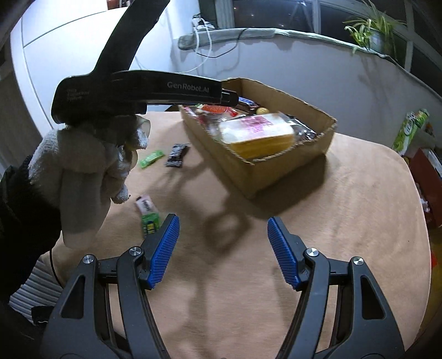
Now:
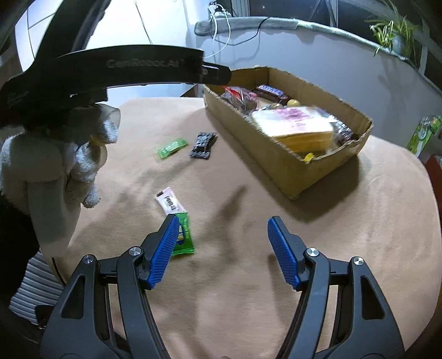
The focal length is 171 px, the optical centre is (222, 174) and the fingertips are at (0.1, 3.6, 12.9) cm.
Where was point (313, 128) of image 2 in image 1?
[272, 133]
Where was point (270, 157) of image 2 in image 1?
[227, 162]
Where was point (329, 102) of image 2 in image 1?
[295, 106]
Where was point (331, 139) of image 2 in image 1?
[292, 142]
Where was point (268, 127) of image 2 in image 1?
[230, 136]
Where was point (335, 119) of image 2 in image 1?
[298, 122]
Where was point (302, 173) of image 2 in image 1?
[252, 174]
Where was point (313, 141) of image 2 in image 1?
[272, 144]
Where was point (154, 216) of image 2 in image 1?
[133, 217]
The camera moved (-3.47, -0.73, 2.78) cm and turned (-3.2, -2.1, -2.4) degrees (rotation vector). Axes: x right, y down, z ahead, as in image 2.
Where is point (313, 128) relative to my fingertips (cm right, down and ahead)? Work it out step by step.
In image 1: (272, 133)
Lens distortion: too large to triangulate
Depth by eye ≈ 18.1 cm
Right of the camera ≈ 11.1 cm
Down from the camera ≈ -5.6 cm
Offset = (right, down, depth) - fingertips = (11.1, -5.6, 18.1) - (0.1, 3.6, 12.9) = (11.0, -9.2, 5.2) cm
Is that point where the fingertips would close? no
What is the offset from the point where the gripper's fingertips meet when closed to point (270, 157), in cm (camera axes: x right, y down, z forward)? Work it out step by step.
In image 1: (227, 162)
Lens distortion: small
With the camera's turn undone = (227, 162) rotated by (3.2, 2.1, 2.4) degrees = (234, 153)
Shift in x = 234 - 270 = -36 px
Pixels from centre = 234 - 222 = 12 px
Depth = (focal length × move right - pixels from centre × move ahead) / shift = (171 × (-3.47) - 12 × 2.78) / (-36) = (-593.37 - 33.36) / (-36) = -626.73 / (-36) = 17.4 cm
Right of the camera = (x - centre x) × depth / focal length = (270 - 222) × 17.4 / 171 = 4.9 cm
Down from the camera = (y - centre y) × depth / focal length = (157 - 174) × 17.4 / 171 = -1.7 cm
Offset = (right, down, depth) - fingertips = (4.9, -1.7, 17.4) - (0.1, 3.6, 12.9) = (4.8, -5.3, 4.5) cm
Is that point where the fingertips would close? no
